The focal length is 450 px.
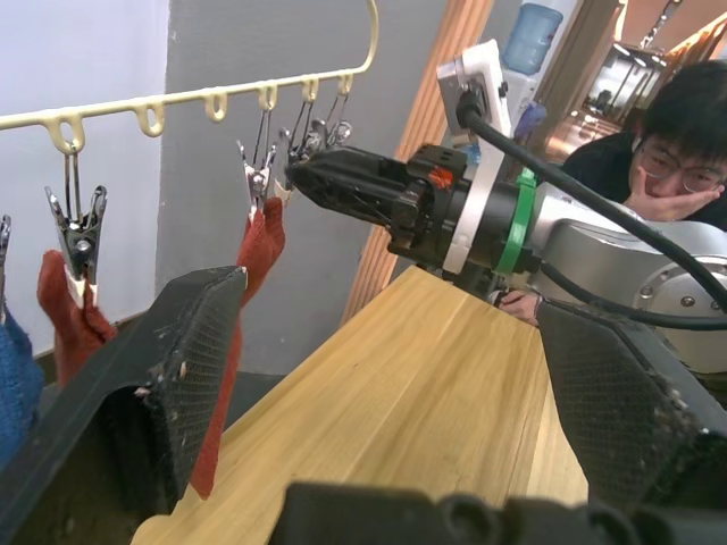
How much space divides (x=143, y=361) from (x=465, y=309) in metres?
0.589

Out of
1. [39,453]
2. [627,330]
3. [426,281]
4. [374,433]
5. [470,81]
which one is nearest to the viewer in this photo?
[39,453]

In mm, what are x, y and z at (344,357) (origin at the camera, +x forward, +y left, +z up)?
(491, 20, -88)

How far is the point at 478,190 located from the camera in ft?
0.744

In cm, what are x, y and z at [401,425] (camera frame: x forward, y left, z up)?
(42.5, -3.7, -14.1)

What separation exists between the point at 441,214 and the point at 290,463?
25.1 cm

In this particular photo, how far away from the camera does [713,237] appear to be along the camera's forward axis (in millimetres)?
204

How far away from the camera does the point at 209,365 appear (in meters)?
0.079

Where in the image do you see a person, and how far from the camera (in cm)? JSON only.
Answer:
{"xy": [670, 149], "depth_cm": 66.8}

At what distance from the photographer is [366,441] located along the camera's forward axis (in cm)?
40.1

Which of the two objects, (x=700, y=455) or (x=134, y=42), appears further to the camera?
(x=134, y=42)

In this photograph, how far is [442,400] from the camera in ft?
1.519

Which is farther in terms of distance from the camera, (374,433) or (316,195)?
(374,433)

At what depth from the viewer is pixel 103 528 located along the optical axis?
0.061 meters

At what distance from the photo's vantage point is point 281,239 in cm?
22.9

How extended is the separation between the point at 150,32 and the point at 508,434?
1.003m

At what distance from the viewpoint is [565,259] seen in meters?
0.222

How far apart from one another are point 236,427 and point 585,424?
0.353 meters
